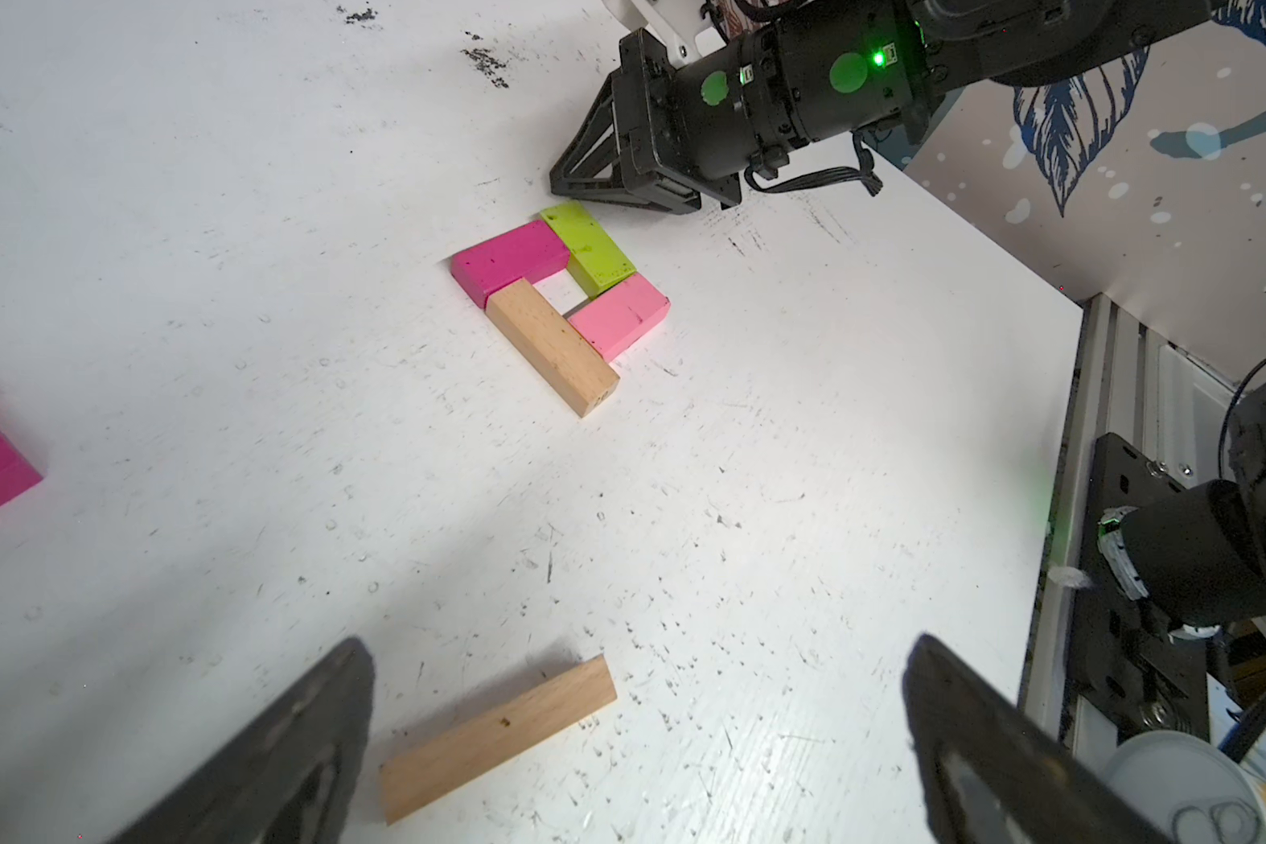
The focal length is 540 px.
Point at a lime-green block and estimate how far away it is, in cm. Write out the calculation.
Pixel: (589, 249)
Endpoints: (554, 206), (614, 286)
Span in pixels = sqrt((614 - 554)^2 + (286 - 206)^2) = 100 px
Physical span ≈ 6.2 cm
Depth = focal length * physical span / span in pixels = 540 * 6.2 / 100 = 33.5 cm
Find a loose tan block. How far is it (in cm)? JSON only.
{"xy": [496, 734], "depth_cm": 17.3}
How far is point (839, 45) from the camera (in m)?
0.231
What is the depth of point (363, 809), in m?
0.172
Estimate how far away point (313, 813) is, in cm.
8.0
